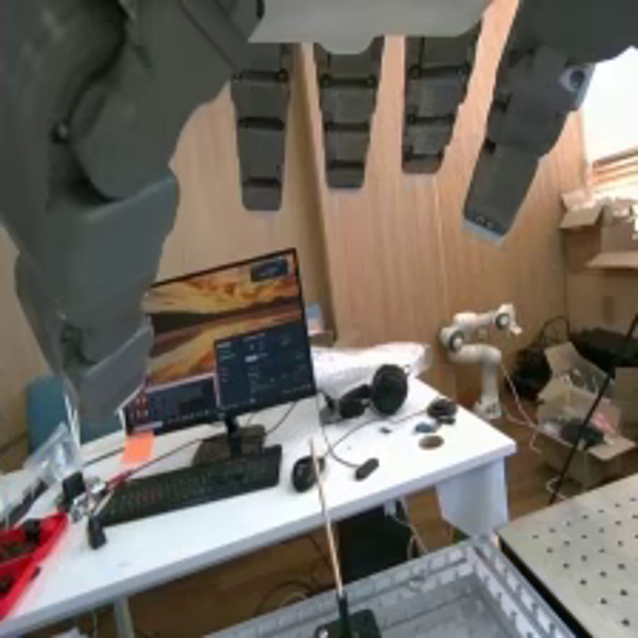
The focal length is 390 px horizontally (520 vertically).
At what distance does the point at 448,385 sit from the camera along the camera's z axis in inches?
112.56

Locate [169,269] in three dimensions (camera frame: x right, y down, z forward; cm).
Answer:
(-104.3, -24.8, 264.5)

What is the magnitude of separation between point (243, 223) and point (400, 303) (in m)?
1.172

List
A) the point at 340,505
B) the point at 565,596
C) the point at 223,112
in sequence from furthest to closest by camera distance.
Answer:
the point at 223,112 > the point at 340,505 > the point at 565,596

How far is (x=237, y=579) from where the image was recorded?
68.55 inches

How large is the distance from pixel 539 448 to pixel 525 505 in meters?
0.410

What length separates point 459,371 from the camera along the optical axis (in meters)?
2.913

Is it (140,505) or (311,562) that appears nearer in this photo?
(140,505)

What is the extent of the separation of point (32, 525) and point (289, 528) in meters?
0.612

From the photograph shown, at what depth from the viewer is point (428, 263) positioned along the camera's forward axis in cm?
277.9

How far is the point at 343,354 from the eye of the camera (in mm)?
1214

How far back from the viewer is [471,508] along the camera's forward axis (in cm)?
85.1

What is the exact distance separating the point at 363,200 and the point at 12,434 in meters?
2.533

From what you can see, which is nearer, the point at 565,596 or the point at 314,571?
the point at 565,596

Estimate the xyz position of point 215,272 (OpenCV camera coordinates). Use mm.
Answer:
(-305, -97, 1103)

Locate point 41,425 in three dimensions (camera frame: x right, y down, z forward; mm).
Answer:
(-1657, 480, 2274)

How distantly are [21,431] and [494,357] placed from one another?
3.092 m

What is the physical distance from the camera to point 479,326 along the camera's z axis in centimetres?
268.3

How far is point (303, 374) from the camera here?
1.100 m

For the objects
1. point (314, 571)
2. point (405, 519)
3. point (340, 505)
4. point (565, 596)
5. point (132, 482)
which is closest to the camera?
point (565, 596)

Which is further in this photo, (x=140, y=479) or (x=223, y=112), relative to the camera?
(x=223, y=112)

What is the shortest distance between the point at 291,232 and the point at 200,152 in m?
0.738

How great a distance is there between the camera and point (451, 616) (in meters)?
0.421
